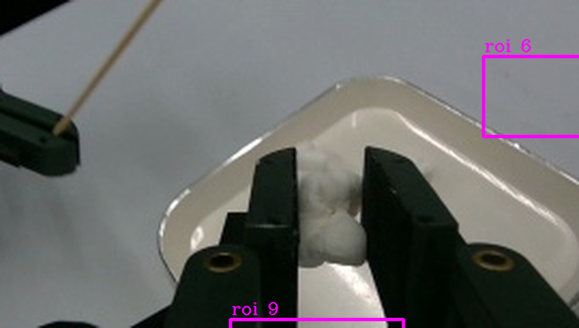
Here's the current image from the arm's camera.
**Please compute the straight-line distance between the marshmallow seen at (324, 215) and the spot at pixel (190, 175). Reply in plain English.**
The 3D distance between the marshmallow seen at (324, 215) and the spot at pixel (190, 175) comes to 7.1 inches.

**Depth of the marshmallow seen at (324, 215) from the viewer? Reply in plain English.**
The marshmallow seen at (324, 215) appears at a camera distance of 3.8 inches.

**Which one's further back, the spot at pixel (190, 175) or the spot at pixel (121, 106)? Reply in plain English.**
As for the spot at pixel (190, 175) and the spot at pixel (121, 106), the farther away is the spot at pixel (121, 106).

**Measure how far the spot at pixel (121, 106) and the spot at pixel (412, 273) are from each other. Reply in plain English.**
The 3D distance between the spot at pixel (121, 106) and the spot at pixel (412, 273) comes to 11.5 inches.

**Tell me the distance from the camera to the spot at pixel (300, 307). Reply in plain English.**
Measured from the camera, the spot at pixel (300, 307) is 7.7 inches away.

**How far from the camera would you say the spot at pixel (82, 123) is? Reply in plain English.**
Judging by eye, the spot at pixel (82, 123) is 12.7 inches from the camera.

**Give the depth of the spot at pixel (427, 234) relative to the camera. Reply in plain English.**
The spot at pixel (427, 234) sits 2.8 inches from the camera.

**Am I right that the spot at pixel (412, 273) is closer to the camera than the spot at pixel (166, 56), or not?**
yes

